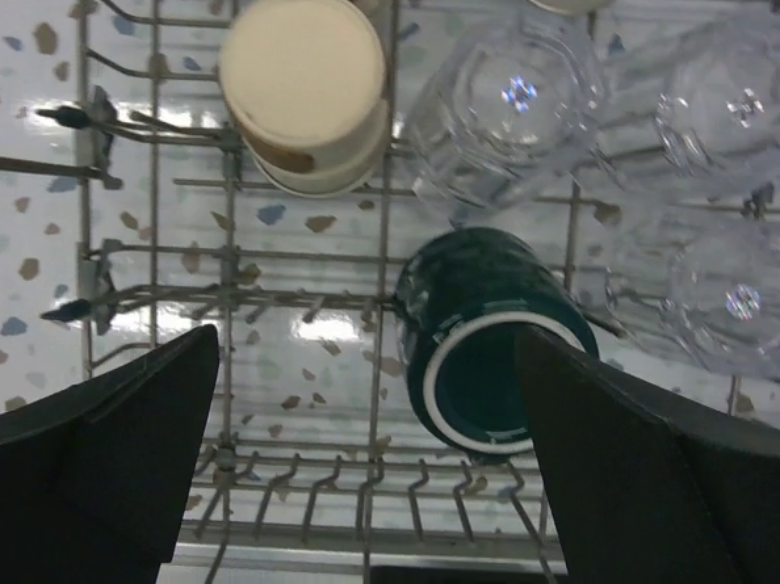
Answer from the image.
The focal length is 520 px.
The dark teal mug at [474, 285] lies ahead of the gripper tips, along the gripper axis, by 0.053 m.
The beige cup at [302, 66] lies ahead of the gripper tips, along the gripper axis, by 0.107 m.
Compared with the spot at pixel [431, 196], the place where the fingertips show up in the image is lower.
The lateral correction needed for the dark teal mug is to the right.
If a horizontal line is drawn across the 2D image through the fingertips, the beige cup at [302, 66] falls above it.
